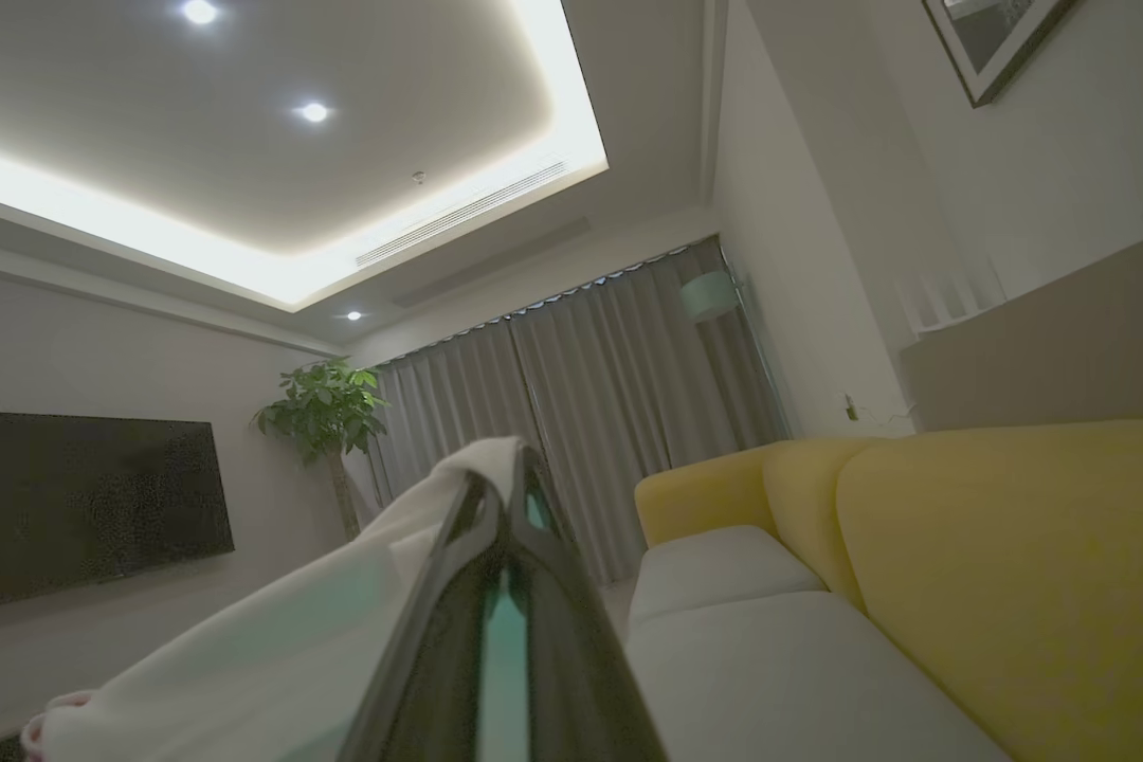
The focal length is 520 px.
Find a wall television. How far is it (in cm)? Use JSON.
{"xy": [71, 508], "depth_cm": 207.3}
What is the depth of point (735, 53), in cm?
190.3
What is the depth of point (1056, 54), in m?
0.909
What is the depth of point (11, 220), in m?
2.028
